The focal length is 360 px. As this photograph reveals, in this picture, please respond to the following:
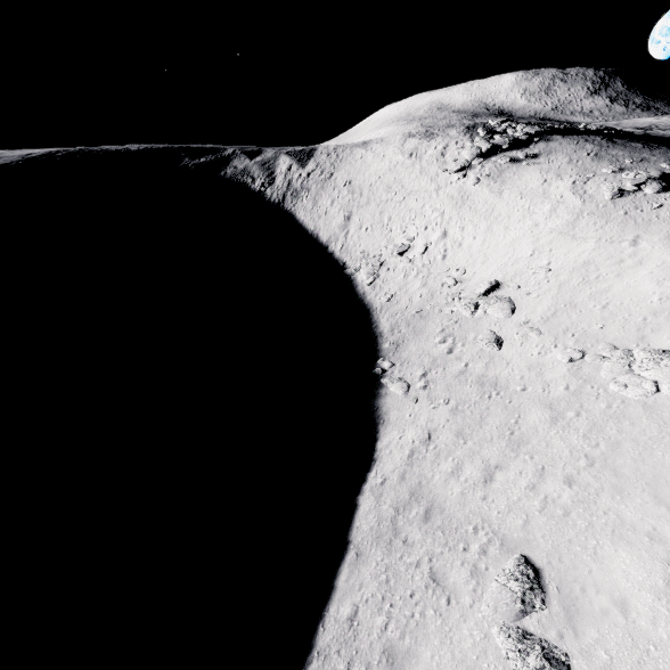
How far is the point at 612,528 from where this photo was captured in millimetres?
9455

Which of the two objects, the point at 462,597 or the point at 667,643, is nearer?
the point at 667,643

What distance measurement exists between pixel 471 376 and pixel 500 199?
1854 centimetres

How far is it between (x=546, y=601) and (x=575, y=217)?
966 inches

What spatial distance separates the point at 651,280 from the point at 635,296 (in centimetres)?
148

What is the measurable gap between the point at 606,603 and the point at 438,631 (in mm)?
3707

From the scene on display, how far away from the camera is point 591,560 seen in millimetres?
8926

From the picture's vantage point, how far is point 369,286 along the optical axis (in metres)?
29.0

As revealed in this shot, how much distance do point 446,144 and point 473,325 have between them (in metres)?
24.2

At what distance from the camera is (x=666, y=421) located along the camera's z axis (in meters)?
11.7

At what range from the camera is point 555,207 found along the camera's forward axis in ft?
86.2

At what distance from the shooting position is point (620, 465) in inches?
433

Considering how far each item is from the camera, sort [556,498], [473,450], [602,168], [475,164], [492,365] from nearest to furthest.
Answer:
[556,498] → [473,450] → [492,365] → [602,168] → [475,164]

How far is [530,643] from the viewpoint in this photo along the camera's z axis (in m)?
7.66

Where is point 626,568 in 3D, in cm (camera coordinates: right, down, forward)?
(677, 538, 853)

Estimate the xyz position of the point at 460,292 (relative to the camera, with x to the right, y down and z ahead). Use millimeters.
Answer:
(8483, -2899, 24357)

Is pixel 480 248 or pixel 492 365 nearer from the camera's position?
pixel 492 365

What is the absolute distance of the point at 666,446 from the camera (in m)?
11.0

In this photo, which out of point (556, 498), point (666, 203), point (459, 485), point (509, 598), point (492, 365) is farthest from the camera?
point (666, 203)

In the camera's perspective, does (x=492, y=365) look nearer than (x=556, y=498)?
No

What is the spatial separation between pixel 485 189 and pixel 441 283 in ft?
36.2

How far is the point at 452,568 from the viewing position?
9.74m

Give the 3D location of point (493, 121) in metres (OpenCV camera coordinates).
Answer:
(16.31, -21.84, 36.97)
